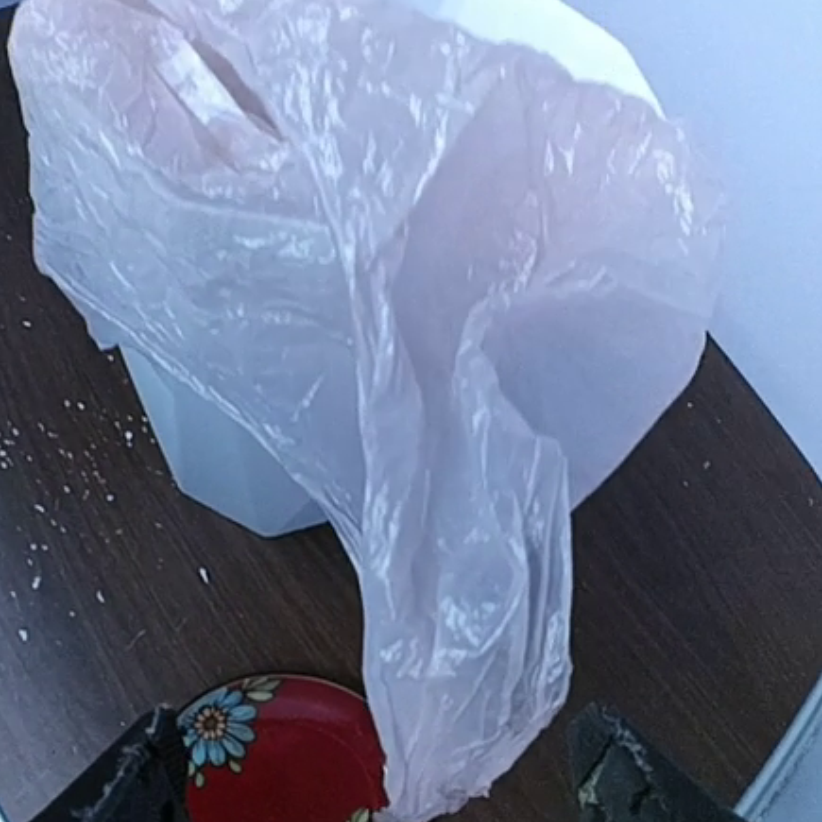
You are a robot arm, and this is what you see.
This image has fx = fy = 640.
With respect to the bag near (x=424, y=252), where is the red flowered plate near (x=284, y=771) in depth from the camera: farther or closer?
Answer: farther
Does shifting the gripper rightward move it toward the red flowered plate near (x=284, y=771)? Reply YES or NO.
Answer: NO
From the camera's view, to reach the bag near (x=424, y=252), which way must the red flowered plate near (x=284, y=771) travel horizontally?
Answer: right
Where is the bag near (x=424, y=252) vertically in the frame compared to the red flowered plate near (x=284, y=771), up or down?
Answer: up
